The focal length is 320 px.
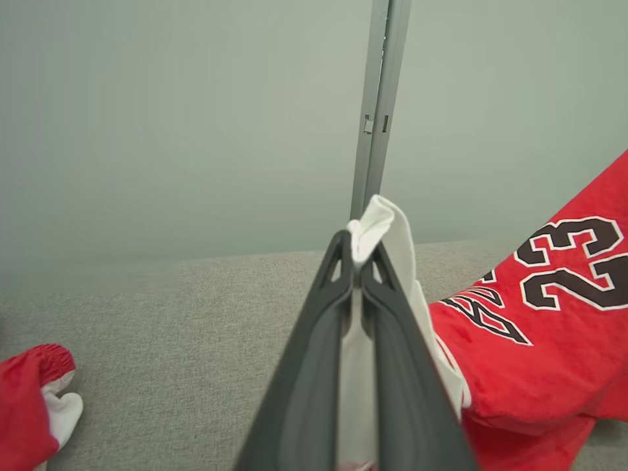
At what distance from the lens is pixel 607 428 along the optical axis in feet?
0.677

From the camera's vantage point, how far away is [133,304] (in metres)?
0.307

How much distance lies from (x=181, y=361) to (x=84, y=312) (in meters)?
0.112

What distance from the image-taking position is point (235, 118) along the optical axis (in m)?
0.518

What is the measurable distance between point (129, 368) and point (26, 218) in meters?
0.424

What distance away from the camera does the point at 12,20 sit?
1.271ft

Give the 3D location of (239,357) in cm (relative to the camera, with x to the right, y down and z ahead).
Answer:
(-5.7, 9.5, 25.7)

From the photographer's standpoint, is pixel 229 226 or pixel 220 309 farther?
pixel 229 226

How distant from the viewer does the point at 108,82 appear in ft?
1.500

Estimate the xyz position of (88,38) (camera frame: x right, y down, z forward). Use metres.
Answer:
(-0.294, -0.257, 0.424)

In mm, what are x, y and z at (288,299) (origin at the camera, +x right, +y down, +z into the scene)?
(-24, 63, 318)

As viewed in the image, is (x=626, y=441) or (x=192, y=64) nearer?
(x=626, y=441)

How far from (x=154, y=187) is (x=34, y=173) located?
157mm

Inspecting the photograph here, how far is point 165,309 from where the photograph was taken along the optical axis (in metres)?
0.303

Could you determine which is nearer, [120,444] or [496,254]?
[120,444]

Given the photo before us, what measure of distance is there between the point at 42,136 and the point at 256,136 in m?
0.295

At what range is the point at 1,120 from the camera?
1.433 feet

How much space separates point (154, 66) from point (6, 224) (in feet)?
1.086

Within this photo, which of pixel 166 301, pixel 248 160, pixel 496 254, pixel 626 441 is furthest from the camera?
pixel 248 160

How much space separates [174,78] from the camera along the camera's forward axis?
476 millimetres

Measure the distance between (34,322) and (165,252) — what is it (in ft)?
1.110

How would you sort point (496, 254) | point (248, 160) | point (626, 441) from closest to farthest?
point (626, 441) < point (496, 254) < point (248, 160)

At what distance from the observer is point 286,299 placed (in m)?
0.320
